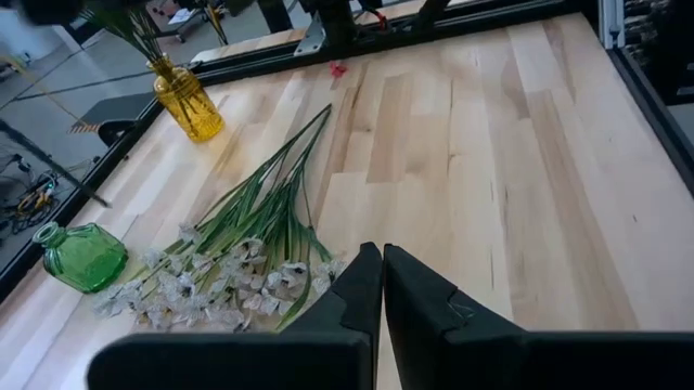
Q: Camera distance of point (66,67)? Give it in cm.
A: It's about 437 centimetres away.
Q: Camera distance of point (267,187)? Give it in cm.
A: It's about 43 centimetres away.
Q: Camera distance of point (463,132)? Give it in cm.
A: It's about 39 centimetres away.
Q: Camera distance of point (15,172)? Give it in cm.
A: It's about 275 centimetres away.
Q: Camera distance of point (542,245)? Give it in cm.
A: It's about 28 centimetres away.
Q: Camera distance of point (105,83)? Give it in cm.
A: It's about 356 centimetres away.
